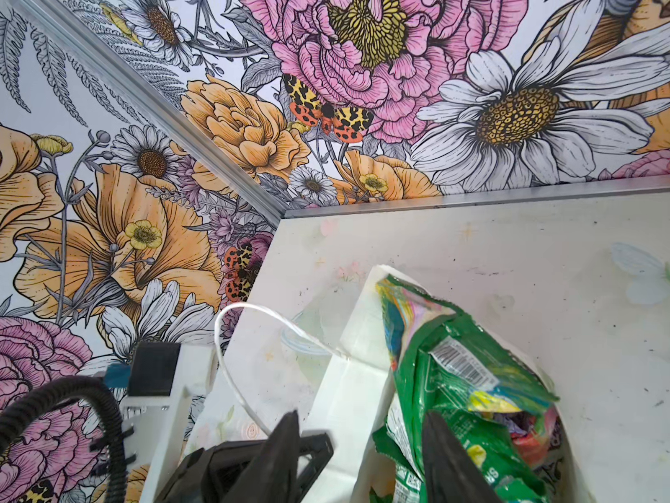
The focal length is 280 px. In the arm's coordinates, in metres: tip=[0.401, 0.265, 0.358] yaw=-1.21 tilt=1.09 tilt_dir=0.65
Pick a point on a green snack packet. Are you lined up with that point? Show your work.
Green snack packet: pixel (458, 376)
Spot straight below the gripper: (492, 443)
Error right in the image ≈ 0.022 m, ignoring height (the point only appears left of the landing spot because of the viewpoint)
Error up in the image ≈ 0.027 m
Image right, in the arm's axes = (cos(yaw), sin(yaw)) = (cos(-1.21), sin(-1.21)) = (0.353, -0.936)
Image up, in the arm's axes = (-sin(yaw), cos(yaw)) = (0.936, 0.353)
Move = error right × image right + error up × image up = 0.022 × (0.353, -0.936) + 0.027 × (0.936, 0.353) = (0.033, -0.011) m
Goal = tip + move = (0.401, 0.265) + (0.033, -0.011) = (0.434, 0.254) m
Distance to move = √(0.033² + (-0.011)²) = 0.035 m
Lined up (within 0.02 m)? 0.035 ≥ 0.02, so no
